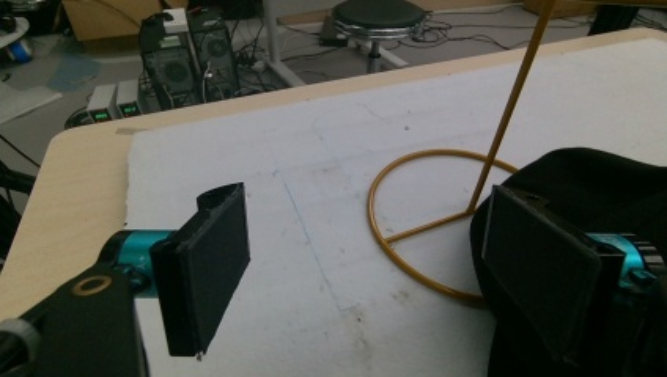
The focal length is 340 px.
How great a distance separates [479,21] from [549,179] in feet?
9.037

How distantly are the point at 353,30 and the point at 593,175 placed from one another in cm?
99.0

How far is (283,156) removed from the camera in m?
0.329

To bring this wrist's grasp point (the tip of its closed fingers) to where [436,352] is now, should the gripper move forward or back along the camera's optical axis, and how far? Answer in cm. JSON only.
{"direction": "forward", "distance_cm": 8.4}

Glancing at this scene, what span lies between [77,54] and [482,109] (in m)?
2.559

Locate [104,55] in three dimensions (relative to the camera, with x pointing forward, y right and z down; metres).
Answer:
(2.086, -1.412, -0.820)

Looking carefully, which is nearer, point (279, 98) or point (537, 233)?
point (537, 233)

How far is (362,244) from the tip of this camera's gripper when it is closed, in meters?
0.145

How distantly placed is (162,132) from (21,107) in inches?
74.03

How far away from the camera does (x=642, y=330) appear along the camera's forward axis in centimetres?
6.0

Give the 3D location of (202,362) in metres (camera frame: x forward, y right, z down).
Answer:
(0.194, -0.075, 0.100)

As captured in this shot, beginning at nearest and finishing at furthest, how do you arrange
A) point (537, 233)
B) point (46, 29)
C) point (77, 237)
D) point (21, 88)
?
1. point (537, 233)
2. point (77, 237)
3. point (21, 88)
4. point (46, 29)

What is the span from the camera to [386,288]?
0.228 m

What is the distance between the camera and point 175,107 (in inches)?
54.39

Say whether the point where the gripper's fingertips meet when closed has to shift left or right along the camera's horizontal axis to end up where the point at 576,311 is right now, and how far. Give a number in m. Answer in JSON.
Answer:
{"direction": "right", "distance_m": 0.039}

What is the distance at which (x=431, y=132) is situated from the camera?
0.358 meters

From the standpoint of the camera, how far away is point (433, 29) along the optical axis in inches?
93.31

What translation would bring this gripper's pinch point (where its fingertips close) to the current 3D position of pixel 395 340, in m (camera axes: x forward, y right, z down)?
(0.090, 0.027, 0.083)

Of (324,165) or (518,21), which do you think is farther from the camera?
(518,21)

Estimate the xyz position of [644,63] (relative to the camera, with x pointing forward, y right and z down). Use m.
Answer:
(0.484, 0.443, -0.179)

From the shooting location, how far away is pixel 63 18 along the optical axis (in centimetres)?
228.7

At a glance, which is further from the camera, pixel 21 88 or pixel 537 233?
pixel 21 88

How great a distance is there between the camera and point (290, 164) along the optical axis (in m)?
0.322

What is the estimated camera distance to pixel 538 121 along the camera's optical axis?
374 millimetres

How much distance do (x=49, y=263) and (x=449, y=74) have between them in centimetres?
47.5

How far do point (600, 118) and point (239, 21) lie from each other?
2.520 m

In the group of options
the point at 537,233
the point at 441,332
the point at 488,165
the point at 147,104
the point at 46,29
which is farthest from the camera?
the point at 46,29
